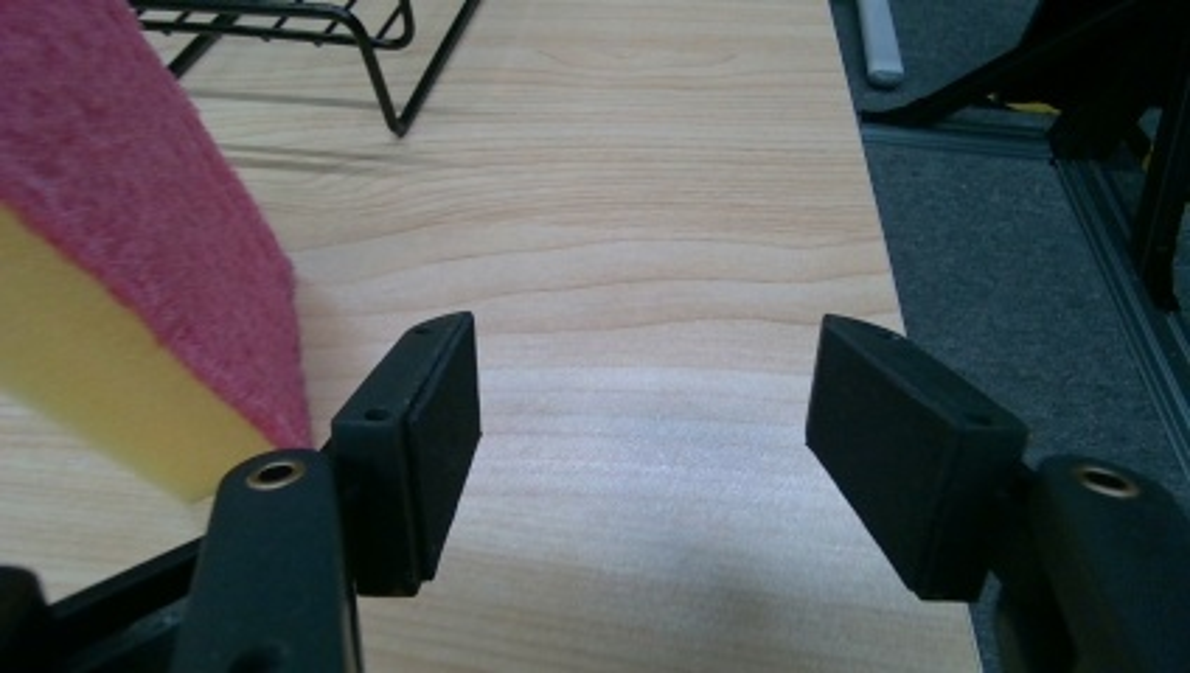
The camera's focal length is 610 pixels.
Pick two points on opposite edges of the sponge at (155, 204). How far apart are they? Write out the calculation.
True size ≈ 8.7 cm
Edges: (155, 54), (155, 480)
Size in the image = 480 − 54 = 426 px
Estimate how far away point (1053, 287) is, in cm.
95.5
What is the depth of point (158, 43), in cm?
26.1
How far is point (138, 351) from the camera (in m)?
0.101
